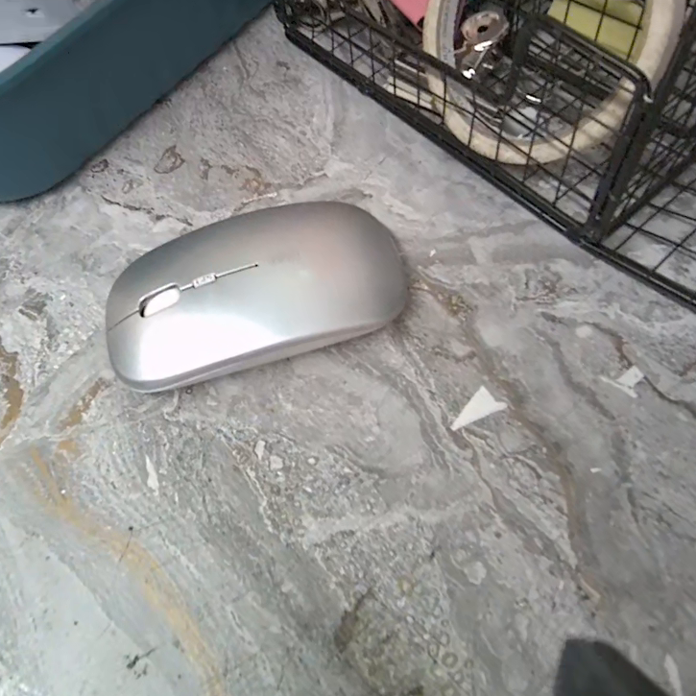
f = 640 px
> Rotating the image by a half turn, which half holds the dark teal storage box @ 7,137, right or left?
Right
> Should someone behind the camera, looking the same way, grab the dark teal storage box @ 7,137 with their left or right hand if they want to reach across their body?
Right
